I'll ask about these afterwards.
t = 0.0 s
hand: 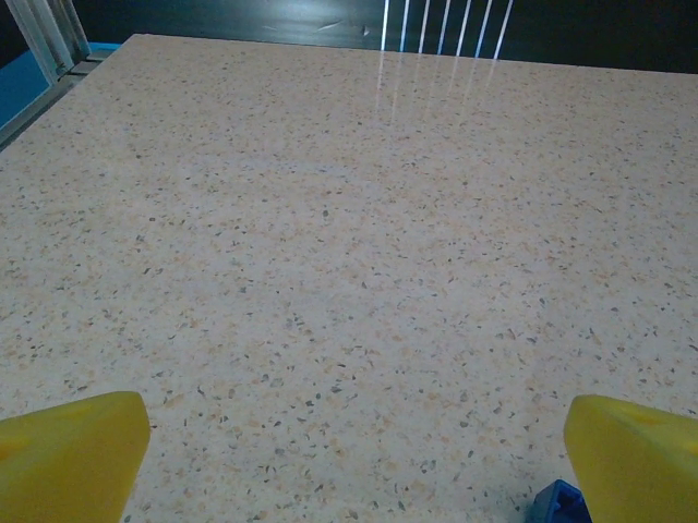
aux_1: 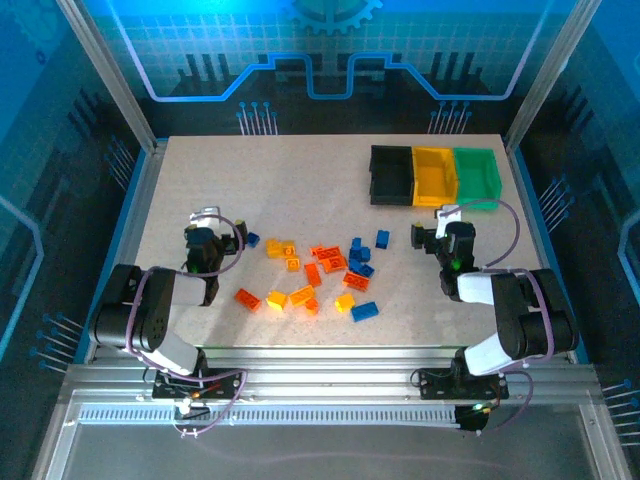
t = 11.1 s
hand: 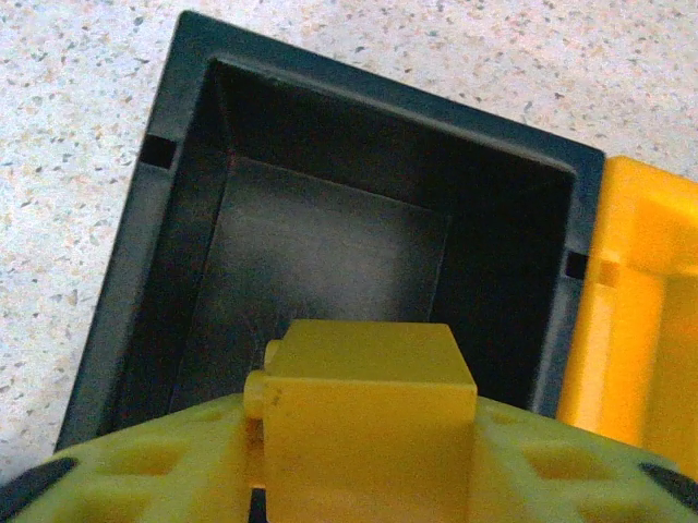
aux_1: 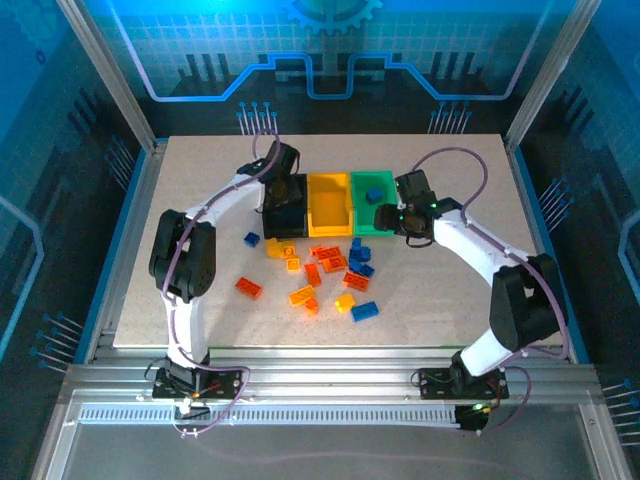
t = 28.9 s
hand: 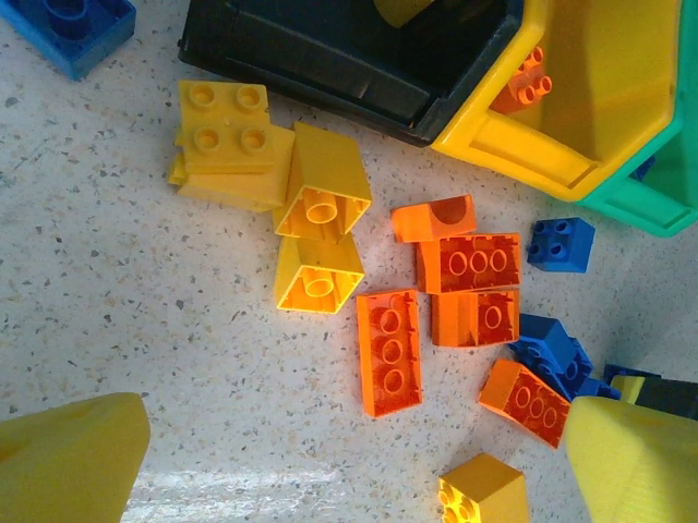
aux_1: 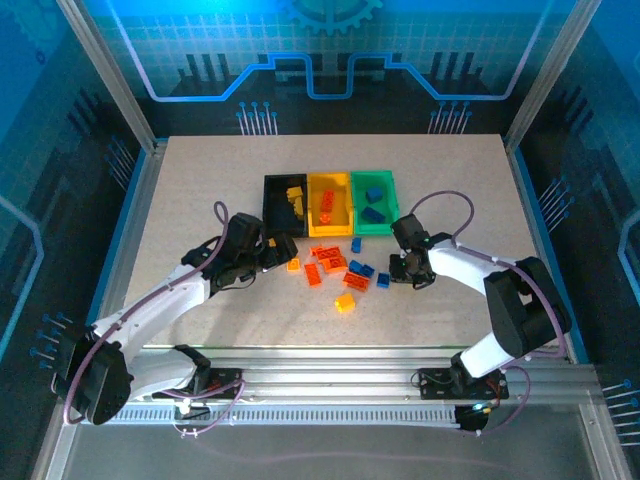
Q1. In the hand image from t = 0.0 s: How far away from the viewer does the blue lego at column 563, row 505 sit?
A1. Approx. 134 mm

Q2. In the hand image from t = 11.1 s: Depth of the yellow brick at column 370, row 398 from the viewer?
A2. Approx. 77 mm

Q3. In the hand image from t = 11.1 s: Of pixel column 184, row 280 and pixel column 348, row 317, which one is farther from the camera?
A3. Pixel column 348, row 317

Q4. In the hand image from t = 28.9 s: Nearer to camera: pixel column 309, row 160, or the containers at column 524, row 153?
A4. Pixel column 309, row 160

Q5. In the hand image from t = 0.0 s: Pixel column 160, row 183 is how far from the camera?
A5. Approx. 264 mm

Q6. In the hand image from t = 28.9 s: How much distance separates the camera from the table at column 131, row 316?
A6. Approx. 174 mm

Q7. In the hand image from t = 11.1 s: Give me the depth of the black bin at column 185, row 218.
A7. Approx. 119 mm

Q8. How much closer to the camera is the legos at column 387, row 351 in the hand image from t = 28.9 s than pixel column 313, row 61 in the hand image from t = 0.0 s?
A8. 164 mm

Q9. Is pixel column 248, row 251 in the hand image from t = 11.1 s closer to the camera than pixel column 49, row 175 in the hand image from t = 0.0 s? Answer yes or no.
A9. Yes

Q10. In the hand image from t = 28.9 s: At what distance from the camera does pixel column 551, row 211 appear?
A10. Approx. 304 mm

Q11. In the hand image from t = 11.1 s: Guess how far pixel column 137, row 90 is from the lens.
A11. Approx. 169 mm

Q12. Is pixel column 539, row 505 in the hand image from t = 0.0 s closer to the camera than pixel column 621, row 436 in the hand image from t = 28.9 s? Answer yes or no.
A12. No

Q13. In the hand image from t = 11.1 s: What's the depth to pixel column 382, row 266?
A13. Approx. 184 mm

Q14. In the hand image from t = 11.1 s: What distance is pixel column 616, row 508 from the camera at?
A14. Approx. 56 mm

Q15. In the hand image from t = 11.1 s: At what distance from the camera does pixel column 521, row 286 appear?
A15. Approx. 131 mm

